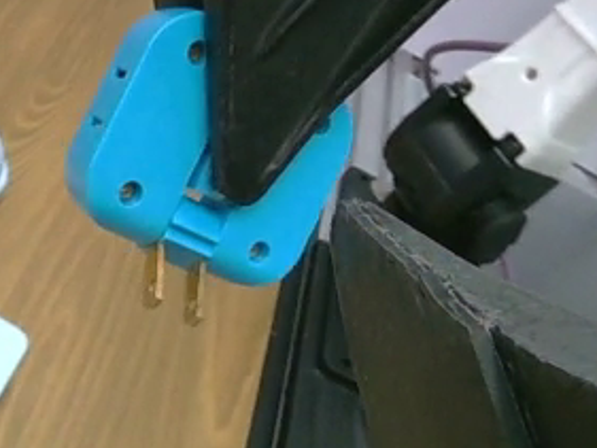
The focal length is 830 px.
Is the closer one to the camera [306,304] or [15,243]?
[15,243]

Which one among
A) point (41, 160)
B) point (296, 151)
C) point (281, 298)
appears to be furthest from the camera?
point (281, 298)

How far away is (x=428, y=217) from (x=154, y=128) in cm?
32.7

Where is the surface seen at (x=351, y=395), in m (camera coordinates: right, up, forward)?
(0.028, -0.098, 0.505)

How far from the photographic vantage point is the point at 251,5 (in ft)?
0.59

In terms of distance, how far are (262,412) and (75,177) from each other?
0.992 feet

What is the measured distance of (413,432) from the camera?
0.386 feet

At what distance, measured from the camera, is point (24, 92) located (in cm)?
52.3

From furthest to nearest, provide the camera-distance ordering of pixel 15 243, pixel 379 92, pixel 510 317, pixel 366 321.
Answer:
pixel 379 92
pixel 15 243
pixel 366 321
pixel 510 317

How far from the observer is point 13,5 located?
0.58m

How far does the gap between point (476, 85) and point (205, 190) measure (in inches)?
12.40

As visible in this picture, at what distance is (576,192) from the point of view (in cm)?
82.7

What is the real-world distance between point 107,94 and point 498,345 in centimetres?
12.2

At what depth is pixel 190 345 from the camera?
1.529 feet

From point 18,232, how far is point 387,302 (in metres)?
0.36

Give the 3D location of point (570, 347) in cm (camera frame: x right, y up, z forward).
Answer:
(2.6, -1.2, 8.9)

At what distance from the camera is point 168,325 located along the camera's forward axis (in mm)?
466

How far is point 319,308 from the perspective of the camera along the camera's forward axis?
1.759 feet

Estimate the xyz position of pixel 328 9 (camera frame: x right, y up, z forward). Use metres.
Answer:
(0.007, 0.049, 0.190)

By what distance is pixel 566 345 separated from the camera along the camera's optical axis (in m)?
0.09

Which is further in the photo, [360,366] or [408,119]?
[408,119]

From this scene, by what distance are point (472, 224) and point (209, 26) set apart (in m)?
0.33

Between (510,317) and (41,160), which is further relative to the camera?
(41,160)
